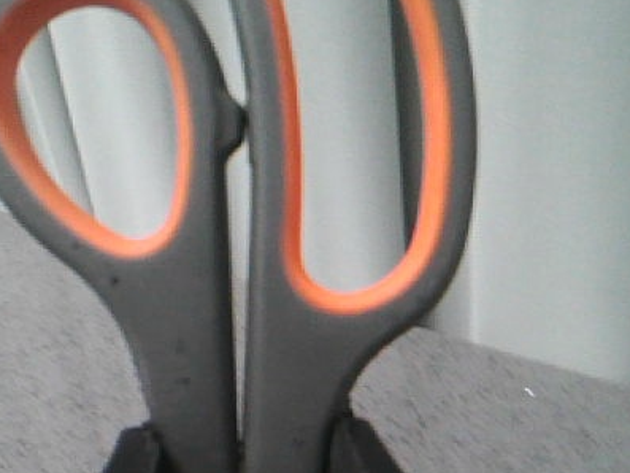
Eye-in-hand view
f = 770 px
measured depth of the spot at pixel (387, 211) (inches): 17.4
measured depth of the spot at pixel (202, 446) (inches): 4.2
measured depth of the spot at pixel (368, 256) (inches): 17.9
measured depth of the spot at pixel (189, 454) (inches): 4.2
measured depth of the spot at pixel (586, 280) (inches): 15.2
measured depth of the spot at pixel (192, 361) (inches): 4.3
